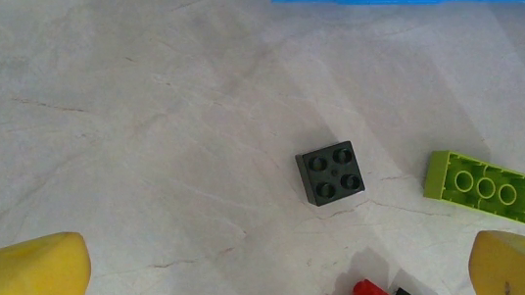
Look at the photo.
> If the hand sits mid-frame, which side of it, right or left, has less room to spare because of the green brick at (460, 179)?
right
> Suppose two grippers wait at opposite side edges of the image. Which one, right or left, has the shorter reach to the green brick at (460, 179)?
right
